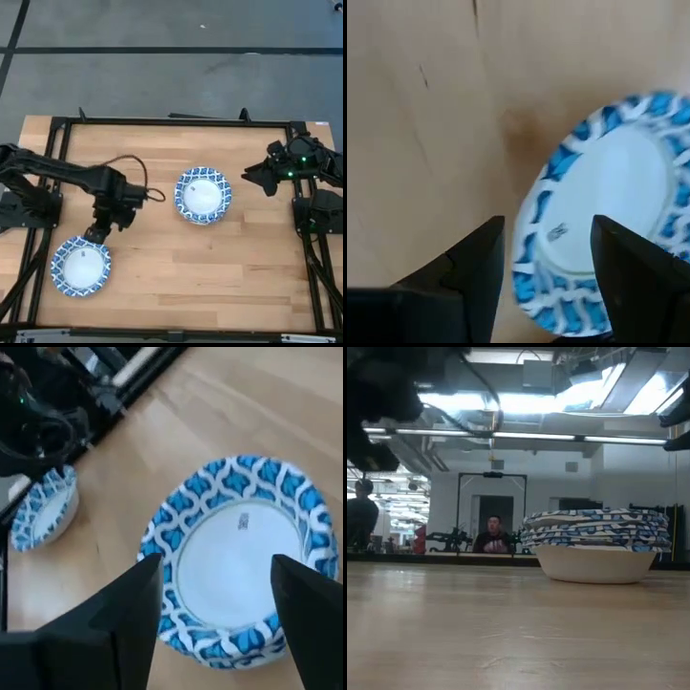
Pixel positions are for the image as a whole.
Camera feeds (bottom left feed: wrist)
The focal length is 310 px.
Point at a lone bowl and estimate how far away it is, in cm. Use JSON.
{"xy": [46, 510], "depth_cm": 66.3}
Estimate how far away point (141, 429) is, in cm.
61.9
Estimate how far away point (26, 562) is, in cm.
63.1
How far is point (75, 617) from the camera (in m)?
0.062
